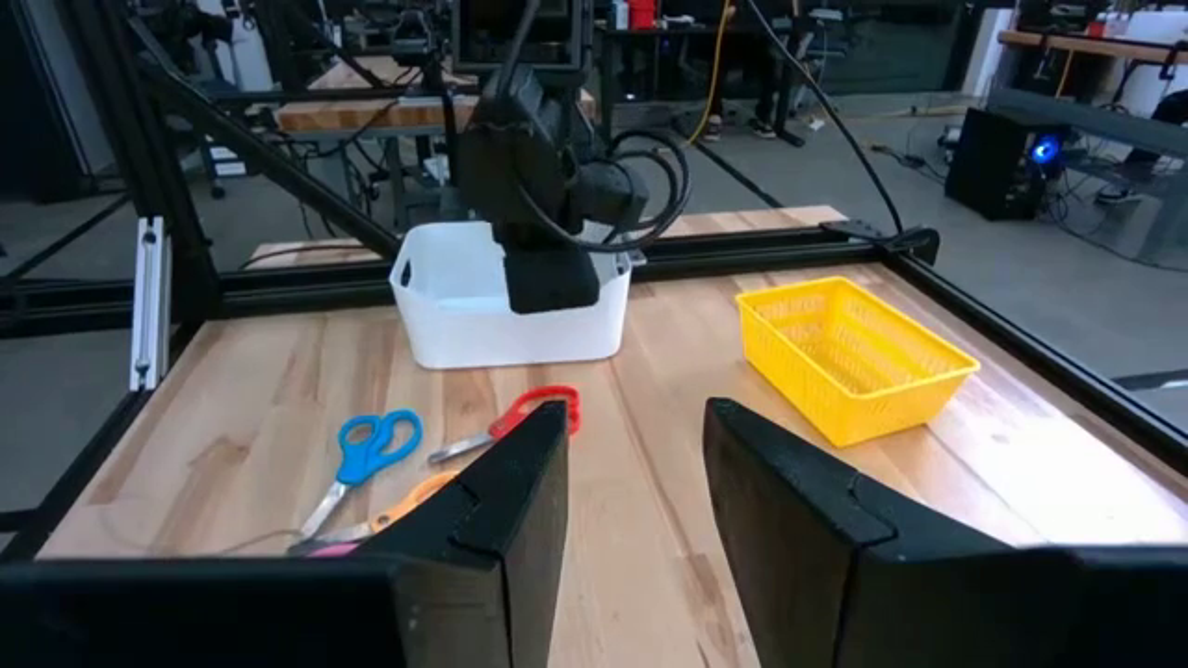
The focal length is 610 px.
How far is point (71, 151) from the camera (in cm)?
332.2
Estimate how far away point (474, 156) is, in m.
0.329
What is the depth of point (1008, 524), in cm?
37.0
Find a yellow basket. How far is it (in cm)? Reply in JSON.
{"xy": [864, 370], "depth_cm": 49.9}
